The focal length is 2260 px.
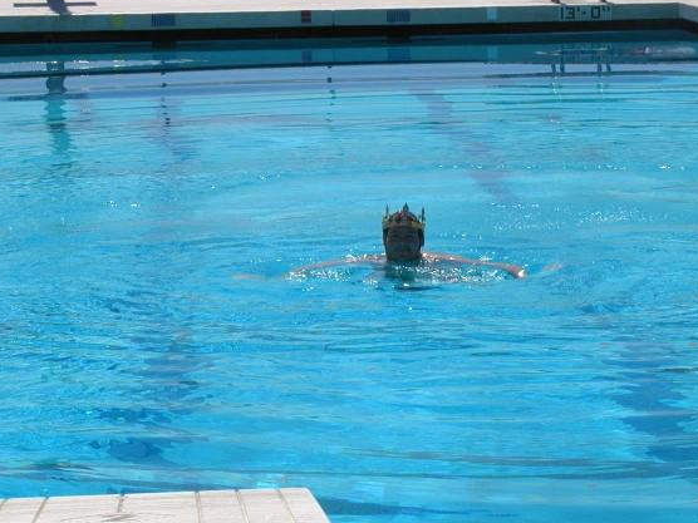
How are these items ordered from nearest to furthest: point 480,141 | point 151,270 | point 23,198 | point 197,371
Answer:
point 197,371 < point 151,270 < point 23,198 < point 480,141

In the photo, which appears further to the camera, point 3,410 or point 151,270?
point 151,270

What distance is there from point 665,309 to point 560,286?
2.74ft

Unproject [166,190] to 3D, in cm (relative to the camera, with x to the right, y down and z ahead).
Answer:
(-125, -49, 1552)

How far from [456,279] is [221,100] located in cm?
991

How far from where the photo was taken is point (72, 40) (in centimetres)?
2578

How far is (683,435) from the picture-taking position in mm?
8067

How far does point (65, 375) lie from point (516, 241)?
4531 mm

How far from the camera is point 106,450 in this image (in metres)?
7.97

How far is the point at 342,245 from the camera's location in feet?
43.1

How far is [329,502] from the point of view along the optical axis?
7.12 meters

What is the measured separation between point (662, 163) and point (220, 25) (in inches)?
396

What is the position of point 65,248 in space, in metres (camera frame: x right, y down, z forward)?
(-1.62, -0.07, 12.97)

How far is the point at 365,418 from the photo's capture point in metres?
8.59

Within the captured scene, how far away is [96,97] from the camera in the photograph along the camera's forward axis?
21.6 metres

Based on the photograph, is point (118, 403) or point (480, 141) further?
point (480, 141)

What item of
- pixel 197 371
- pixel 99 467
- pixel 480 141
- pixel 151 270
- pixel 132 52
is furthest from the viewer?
pixel 132 52

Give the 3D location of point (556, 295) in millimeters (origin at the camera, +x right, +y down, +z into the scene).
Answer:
(1040, 170, 11300)

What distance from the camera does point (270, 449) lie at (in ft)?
26.1

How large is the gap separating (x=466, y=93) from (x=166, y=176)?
605 centimetres

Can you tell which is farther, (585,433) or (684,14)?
(684,14)

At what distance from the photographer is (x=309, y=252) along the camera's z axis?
12.9 meters

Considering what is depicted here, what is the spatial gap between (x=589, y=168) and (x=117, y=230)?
416 centimetres
